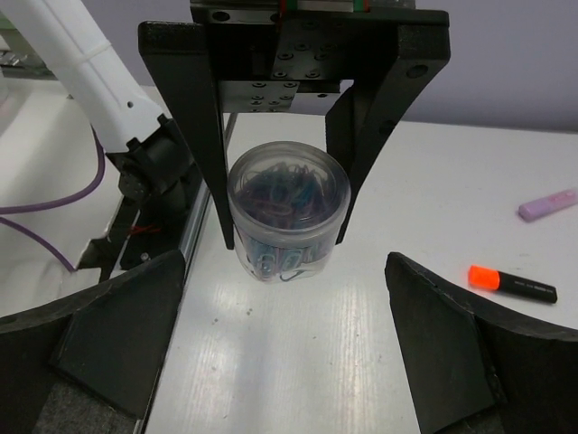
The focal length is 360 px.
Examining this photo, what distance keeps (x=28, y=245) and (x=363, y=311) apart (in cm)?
46.5

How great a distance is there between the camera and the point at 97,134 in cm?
38.1

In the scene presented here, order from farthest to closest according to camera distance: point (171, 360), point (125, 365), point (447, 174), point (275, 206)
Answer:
1. point (447, 174)
2. point (171, 360)
3. point (275, 206)
4. point (125, 365)

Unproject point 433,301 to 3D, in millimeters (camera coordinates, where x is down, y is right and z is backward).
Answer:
(23, 37, -96)

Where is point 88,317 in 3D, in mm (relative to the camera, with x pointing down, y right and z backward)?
(24, -49, -82)

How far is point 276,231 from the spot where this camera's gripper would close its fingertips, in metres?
0.01

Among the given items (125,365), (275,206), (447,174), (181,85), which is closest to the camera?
(125,365)

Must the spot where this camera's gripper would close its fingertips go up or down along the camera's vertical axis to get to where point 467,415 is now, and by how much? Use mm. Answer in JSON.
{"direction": "down", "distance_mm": 26}

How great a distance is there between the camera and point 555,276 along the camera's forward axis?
466 mm

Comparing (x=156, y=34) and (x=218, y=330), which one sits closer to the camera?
(x=156, y=34)

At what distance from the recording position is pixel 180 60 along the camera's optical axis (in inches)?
4.45

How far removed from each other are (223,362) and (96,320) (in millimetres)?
342

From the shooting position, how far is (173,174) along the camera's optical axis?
1.377 ft

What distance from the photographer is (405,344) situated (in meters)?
0.12

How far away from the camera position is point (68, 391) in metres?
0.07

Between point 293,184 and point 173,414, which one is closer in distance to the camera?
point 293,184

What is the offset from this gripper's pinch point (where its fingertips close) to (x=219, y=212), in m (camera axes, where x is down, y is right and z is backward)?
(-0.020, -0.034, -0.032)

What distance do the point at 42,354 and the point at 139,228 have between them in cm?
45.0

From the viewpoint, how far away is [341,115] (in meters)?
0.19

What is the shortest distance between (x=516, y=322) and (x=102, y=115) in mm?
395

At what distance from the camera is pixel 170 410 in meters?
0.36

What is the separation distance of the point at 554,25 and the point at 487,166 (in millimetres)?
236

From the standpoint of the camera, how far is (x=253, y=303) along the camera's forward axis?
0.44m

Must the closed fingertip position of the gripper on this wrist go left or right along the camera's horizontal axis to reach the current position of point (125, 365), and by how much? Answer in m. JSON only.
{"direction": "left", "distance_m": 0.043}

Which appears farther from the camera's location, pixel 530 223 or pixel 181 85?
pixel 530 223

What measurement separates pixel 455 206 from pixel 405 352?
46.8cm

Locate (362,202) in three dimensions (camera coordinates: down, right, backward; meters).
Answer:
(-0.019, 0.100, -0.538)
